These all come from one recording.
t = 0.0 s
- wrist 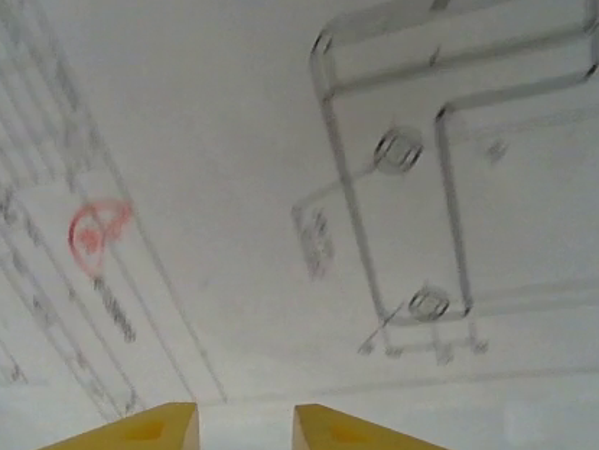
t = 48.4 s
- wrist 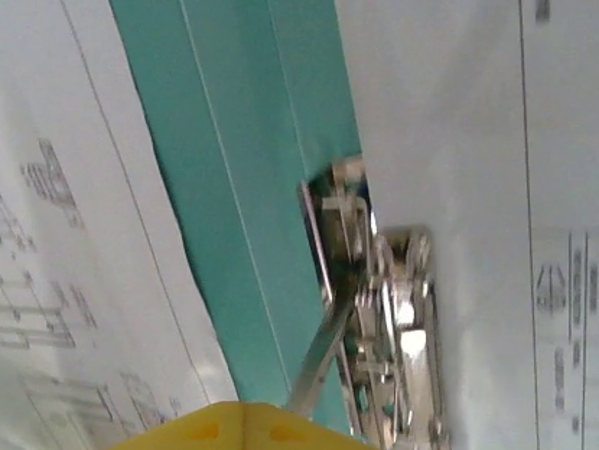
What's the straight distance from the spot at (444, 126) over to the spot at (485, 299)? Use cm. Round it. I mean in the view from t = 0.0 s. About 5 cm.
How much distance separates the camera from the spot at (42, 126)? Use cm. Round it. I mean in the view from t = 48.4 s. About 15 cm.
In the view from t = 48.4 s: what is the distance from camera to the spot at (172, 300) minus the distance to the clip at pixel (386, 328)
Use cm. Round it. I'd say 3 cm.
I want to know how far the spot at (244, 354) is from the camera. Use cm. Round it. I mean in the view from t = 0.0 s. It's roughly 16 cm from the lens.
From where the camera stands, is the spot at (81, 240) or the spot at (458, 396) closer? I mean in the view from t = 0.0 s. The nearer one is the spot at (81, 240).
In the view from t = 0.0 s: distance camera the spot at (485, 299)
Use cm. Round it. Looks like 14 cm.
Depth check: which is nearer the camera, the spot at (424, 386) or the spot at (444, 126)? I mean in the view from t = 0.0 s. The spot at (444, 126) is closer.
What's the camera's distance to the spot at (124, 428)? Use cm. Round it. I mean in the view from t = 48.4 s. About 23 cm from the camera.
